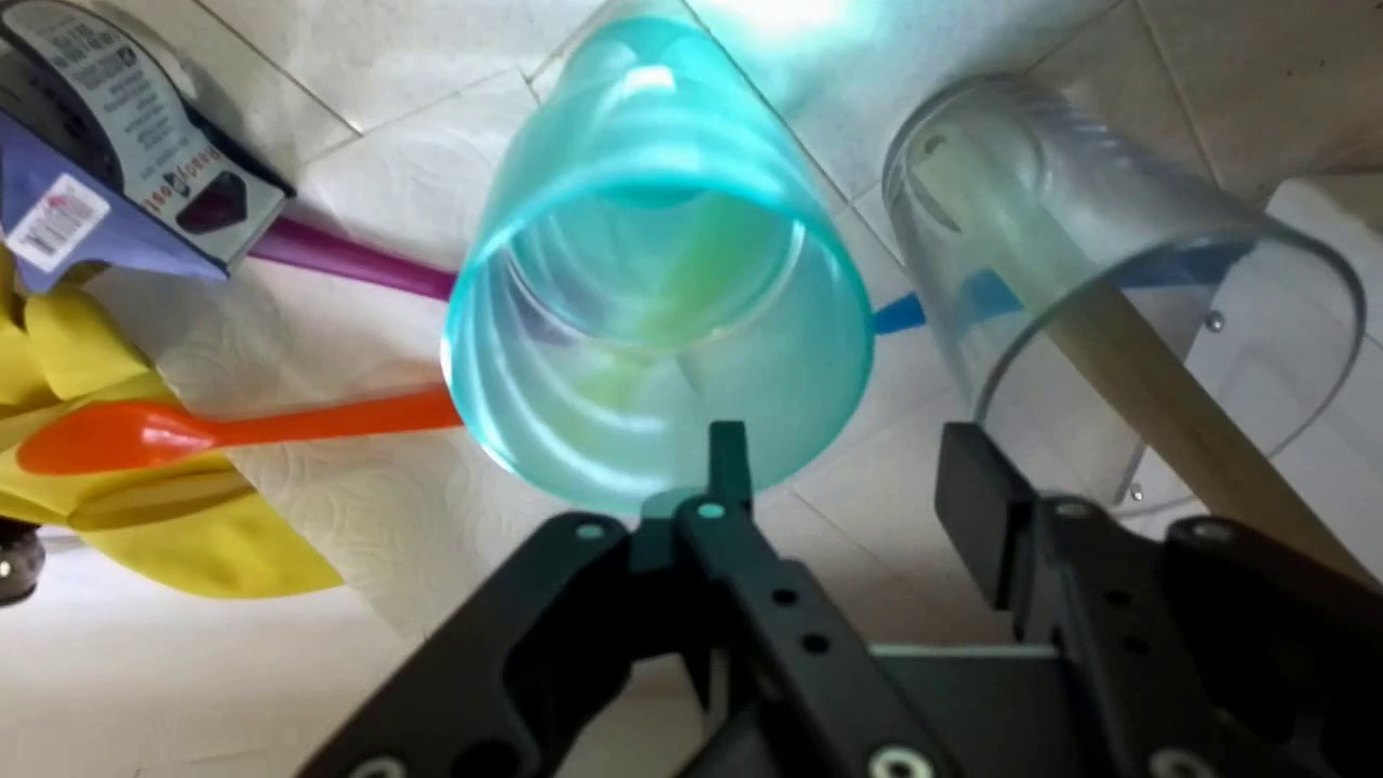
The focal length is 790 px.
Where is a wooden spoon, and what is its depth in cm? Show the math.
Location: (1178, 405)
Endpoints: (1108, 403), (1168, 349)
Apparent size = sqrt((1168 - 1108)**2 + (403 - 349)**2) = 81 px
Actual size ~ 2.0 cm
Depth = focal length * actual size / apparent size = 790 * 2.0 / 81 = 19.5 cm
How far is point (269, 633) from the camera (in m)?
0.43
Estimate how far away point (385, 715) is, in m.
0.08
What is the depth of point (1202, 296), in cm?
31.8
